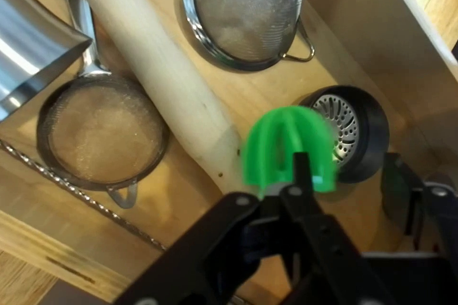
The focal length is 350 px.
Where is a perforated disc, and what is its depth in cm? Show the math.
Location: (349, 129)
Endpoints: (327, 95), (352, 155)
Size in the image = sqrt((352 - 327)**2 + (155 - 95)**2) = 65 px
Physical size ~ 5.9 cm
Distance = focal length * physical size / size in the image = 350 * 5.9 / 65 = 31.8 cm
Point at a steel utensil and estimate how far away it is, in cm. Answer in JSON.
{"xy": [17, 43], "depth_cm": 14.4}
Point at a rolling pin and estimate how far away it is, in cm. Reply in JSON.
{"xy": [165, 62], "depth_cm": 21.1}
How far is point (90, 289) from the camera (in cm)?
14.7
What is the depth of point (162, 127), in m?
0.236
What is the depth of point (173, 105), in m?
0.216
